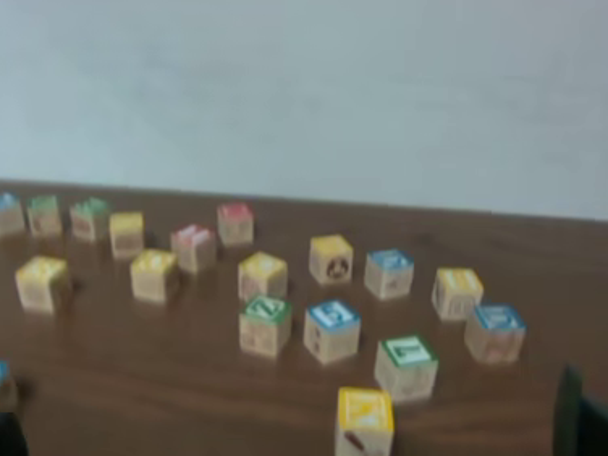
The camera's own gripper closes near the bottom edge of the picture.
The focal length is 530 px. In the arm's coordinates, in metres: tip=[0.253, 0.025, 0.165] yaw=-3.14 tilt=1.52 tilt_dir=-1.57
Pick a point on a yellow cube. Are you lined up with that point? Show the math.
Yellow cube: pixel (364, 422)
Going straight down, the gripper lands: below the image
Error right in the image ≈ 0.049 m
Error up in the image ≈ 0.149 m
Image right, in the arm's axes = (cos(yaw), sin(yaw)) = (cos(-3.14), sin(-3.14)) = (-1.000, -0.002)
Image up, in the arm's axes = (-sin(yaw), cos(yaw)) = (0.002, -1.000)
Move = error right × image right + error up × image up = 0.049 × (-1.000, -0.002) + 0.149 × (0.002, -1.000) = (-0.049, -0.149) m
Target = tip + move = (0.253, 0.025) + (-0.049, -0.149) = (0.204, -0.124) m
Length of the move = √((-0.049)² + (-0.149)²) = 0.157 m
Lined up (within 0.02 m)? 0.157 ≥ 0.02, so no
